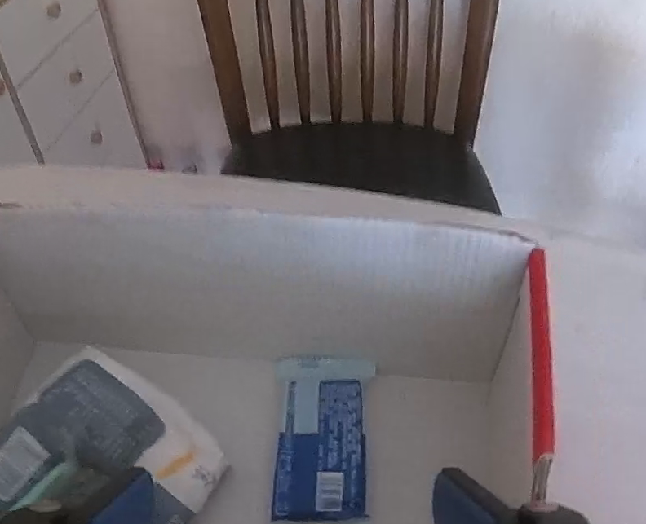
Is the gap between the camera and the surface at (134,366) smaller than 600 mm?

yep

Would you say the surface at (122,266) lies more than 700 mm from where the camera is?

nope

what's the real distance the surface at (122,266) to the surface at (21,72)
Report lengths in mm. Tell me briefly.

Between the surface at (122,266) and the surface at (21,72), the distance is 711 mm.

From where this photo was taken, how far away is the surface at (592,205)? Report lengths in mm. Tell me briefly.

The camera sees the surface at (592,205) at a depth of 1138 mm.

